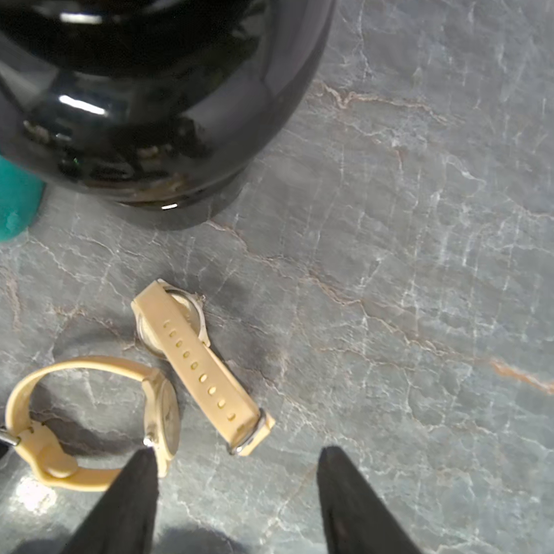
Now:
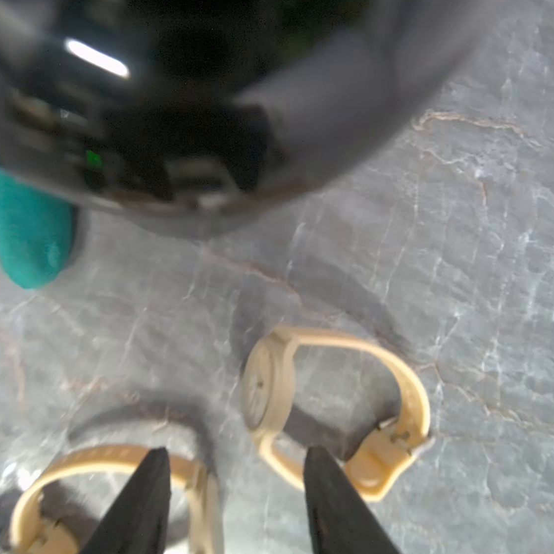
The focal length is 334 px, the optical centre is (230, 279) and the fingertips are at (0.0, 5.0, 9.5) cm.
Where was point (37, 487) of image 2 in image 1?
[26, 381]
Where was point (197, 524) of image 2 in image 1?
[150, 404]
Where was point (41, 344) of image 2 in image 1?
[33, 278]
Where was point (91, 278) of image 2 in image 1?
[74, 226]
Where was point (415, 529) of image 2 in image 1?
[346, 440]
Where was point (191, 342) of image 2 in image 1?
[155, 278]
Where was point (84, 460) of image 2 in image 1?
[64, 360]
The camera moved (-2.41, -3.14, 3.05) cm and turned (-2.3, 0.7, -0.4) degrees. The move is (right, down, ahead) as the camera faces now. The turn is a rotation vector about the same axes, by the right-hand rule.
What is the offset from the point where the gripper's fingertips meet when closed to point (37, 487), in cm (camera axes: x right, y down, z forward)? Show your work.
In image 1: (26, 381)
Lens distortion: small
Without the rotation = (26, 381) rotated by (2.3, -0.7, 0.4) degrees = (22, 366)
Parallax in y = 366 - 487 = -121 px
Pixels from centre = 366 - 279 = 87 px
Depth = (focal length · move down - pixels from centre · move ahead) / parallax = (334 · (-3.14) - 87 · 3.05) / (-121) = (-1048.76 - 265.35) / (-121) = -1314.11 / (-121) = 10.9 cm
Right of the camera ≈ -6.3 cm
Down from the camera ≈ 6.4 cm
From the fingertips = (right, down, depth) - fingertips = (-6.3, 6.4, 10.9) - (0.0, 5.0, 9.5) = (-6.3, 1.4, 1.4) cm
If I closed now, would that point be between the fingertips? no
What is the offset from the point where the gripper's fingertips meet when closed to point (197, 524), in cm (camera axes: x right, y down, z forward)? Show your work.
In image 1: (150, 404)
Lens distortion: small
Without the rotation = (150, 404) rotated by (2.3, -0.7, 0.4) degrees = (146, 389)
Parallax in y = 389 - 524 = -135 px
Pixels from centre = 389 - 279 = 110 px
Depth = (focal length · move down - pixels from centre · move ahead) / parallax = (334 · (-3.14) - 110 · 3.05) / (-135) = (-1048.76 - 335.5) / (-135) = -1384.26 / (-135) = 10.3 cm
Right of the camera ≈ -1.0 cm
Down from the camera ≈ 7.1 cm
From the fingertips = (right, down, depth) - fingertips = (-1.0, 7.1, 10.3) - (0.0, 5.0, 9.5) = (-1.0, 2.1, 0.8) cm
If I closed now, would that point be between the fingertips? no
